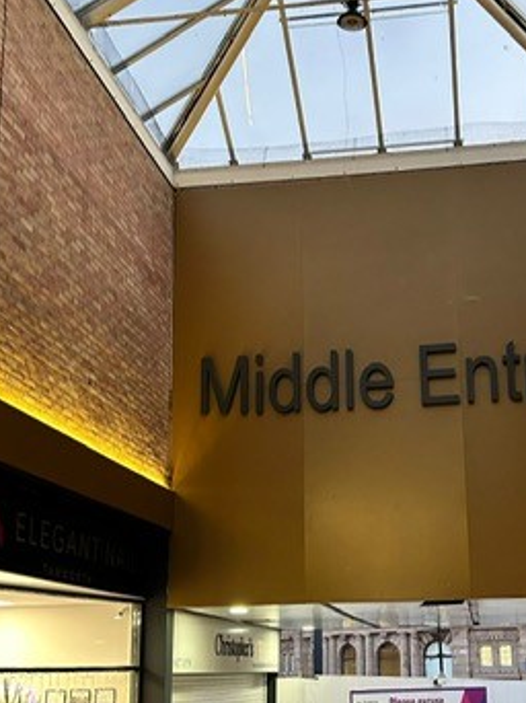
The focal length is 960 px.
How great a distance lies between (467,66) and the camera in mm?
12835

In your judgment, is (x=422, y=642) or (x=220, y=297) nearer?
(x=220, y=297)

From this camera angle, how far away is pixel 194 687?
11.7 m

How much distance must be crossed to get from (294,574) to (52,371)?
3911 millimetres

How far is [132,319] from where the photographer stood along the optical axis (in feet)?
37.7

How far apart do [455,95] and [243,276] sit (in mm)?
3690

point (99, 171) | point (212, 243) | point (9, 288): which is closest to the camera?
point (9, 288)

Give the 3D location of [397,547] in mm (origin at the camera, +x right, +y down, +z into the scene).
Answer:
(1595, 2331, 11192)

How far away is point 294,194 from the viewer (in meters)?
12.9

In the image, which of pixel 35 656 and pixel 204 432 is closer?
pixel 35 656

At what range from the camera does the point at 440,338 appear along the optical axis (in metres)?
11.9

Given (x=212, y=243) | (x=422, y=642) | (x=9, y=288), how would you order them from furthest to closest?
(x=422, y=642) → (x=212, y=243) → (x=9, y=288)

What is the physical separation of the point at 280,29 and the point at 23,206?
5250mm

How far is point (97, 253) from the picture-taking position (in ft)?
35.0

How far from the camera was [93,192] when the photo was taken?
1073cm

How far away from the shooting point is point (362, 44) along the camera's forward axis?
508 inches

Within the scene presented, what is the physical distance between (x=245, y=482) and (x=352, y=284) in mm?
2845

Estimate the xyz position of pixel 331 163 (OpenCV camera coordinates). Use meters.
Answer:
(0.92, -2.44, 12.87)

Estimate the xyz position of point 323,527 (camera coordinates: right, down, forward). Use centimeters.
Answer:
(72, 211, 1139)

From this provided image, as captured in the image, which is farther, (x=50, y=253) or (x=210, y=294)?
(x=210, y=294)

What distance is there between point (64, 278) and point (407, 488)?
4619 millimetres

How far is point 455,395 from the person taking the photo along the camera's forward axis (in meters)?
11.6

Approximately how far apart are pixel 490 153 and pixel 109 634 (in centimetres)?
760
